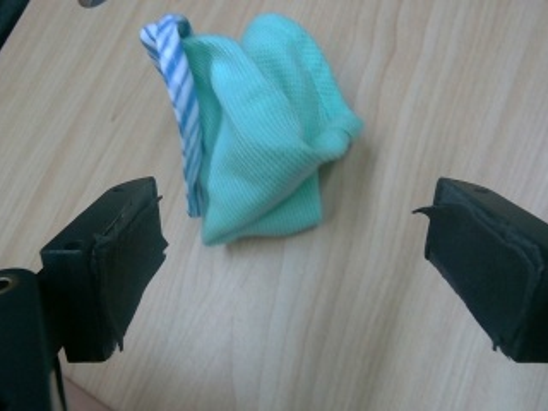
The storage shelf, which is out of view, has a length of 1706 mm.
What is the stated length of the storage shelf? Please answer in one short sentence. The stated length of the storage shelf is 1706 mm.
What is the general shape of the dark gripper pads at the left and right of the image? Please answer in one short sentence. The gripper pads are blocky and roughly rectangular.
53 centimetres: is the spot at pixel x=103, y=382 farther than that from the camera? no
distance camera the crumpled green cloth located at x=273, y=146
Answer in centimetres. 16.9 centimetres
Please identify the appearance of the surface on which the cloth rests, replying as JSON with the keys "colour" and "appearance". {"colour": "light brown", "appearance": "wood grain"}
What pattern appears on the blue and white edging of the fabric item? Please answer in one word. Striped
